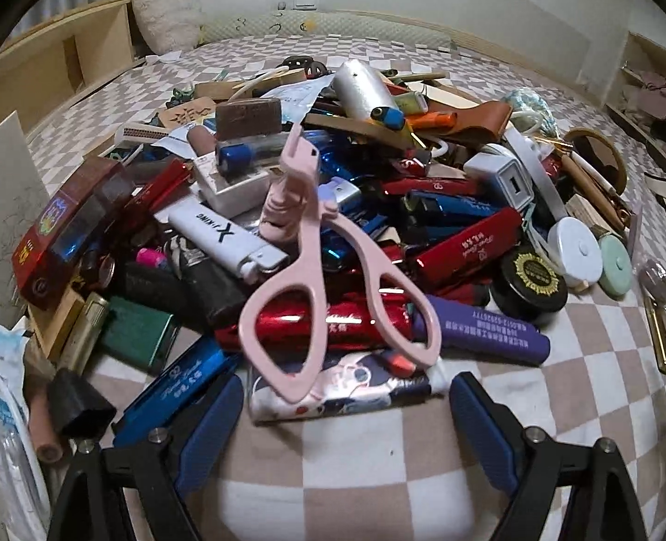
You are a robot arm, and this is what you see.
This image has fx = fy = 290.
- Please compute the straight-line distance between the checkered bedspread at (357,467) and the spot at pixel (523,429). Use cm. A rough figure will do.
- ~6cm.
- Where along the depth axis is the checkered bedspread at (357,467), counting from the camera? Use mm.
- ~87mm.
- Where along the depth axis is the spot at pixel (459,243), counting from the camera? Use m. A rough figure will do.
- ~0.13m.
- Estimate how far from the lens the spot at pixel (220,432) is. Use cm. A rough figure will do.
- ~8cm.
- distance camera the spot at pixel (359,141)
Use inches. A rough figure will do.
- ~7in.
